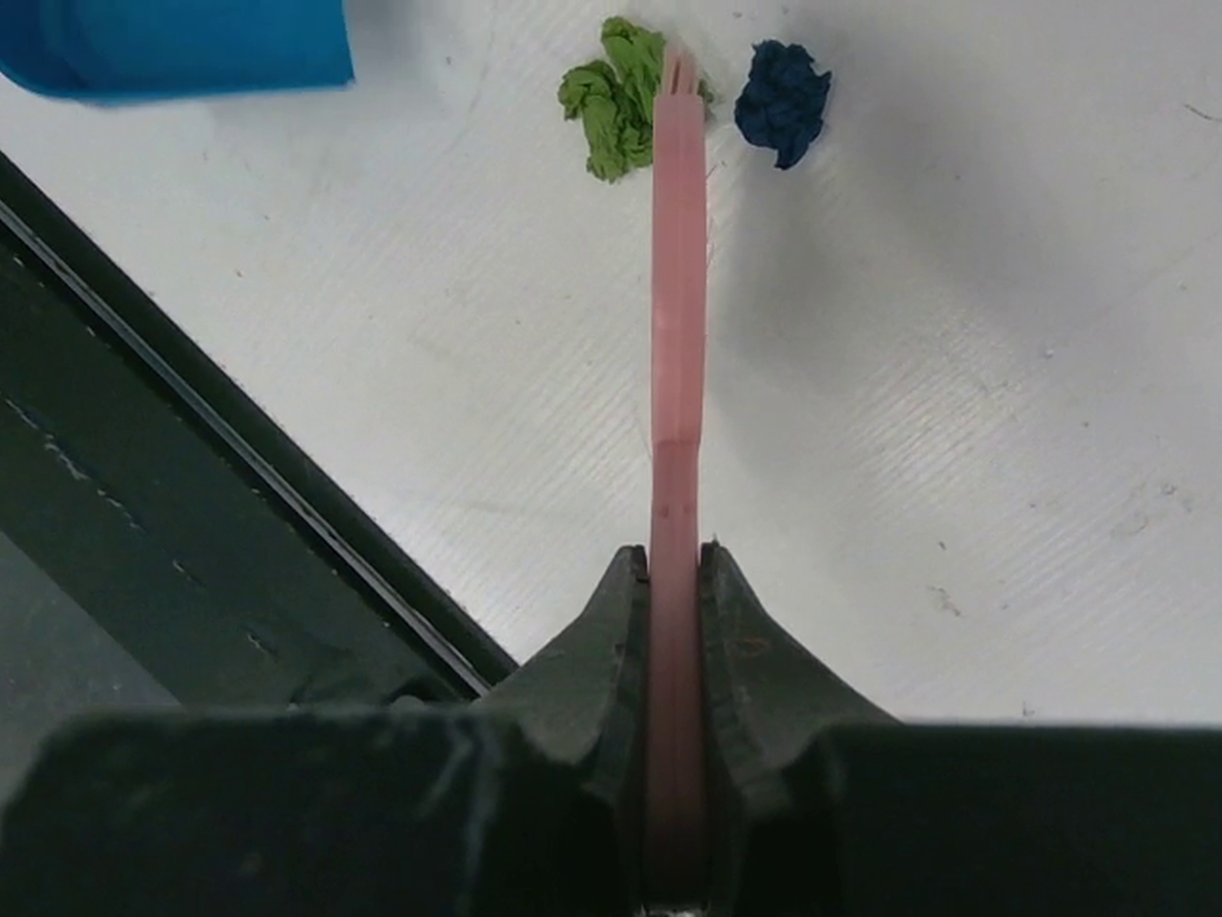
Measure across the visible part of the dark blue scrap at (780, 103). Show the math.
Actual size ≈ 3.0 cm
Opposite edges: (741, 90), (824, 119)
Size in the image = √((824 - 741)² + (119 - 90)²) = 88 px
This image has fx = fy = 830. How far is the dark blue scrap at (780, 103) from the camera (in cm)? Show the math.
Depth = focal length × actual size / size in the image = 830 × 3.0 / 88 = 28.3 cm
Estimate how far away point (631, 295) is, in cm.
32.6
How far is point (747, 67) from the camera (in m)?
0.30
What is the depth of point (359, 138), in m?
0.33
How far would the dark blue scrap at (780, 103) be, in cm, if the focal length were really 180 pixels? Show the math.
Depth = focal length × actual size / size in the image = 180 × 3.0 / 88 = 6.1 cm
